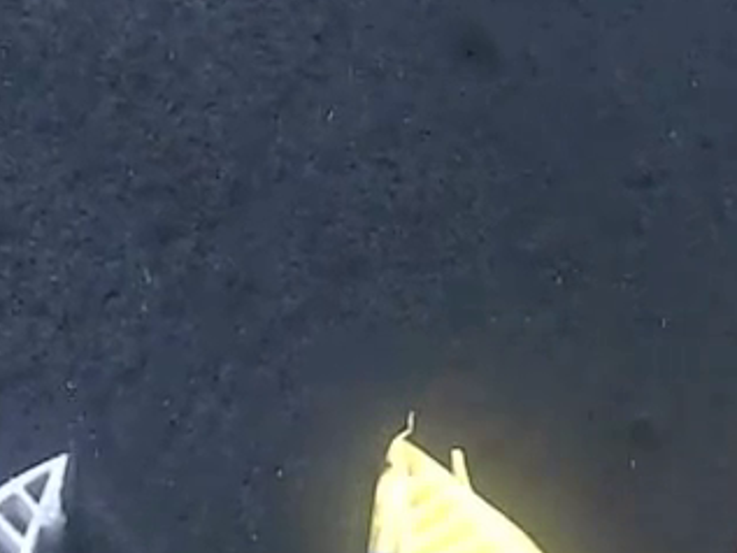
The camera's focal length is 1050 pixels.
1. Looking at this photo, what's the depth of point (587, 5)?
1. 48.5 cm
2. 27.2 cm
2
2. Guess how far point (196, 38) is from the lens.
1. 89.0 cm
2. 23.5 cm
3. 45.8 cm
2
3. If I'm looking through this camera, how far away is point (22, 61)?
1. 98.9 cm
2. 46.6 cm
3. 209.9 cm
4. 22.0 cm
4
4. what is distance of point (342, 105) to the camera
1. 42.3 cm
2. 13.6 cm
3. 24.0 cm
3
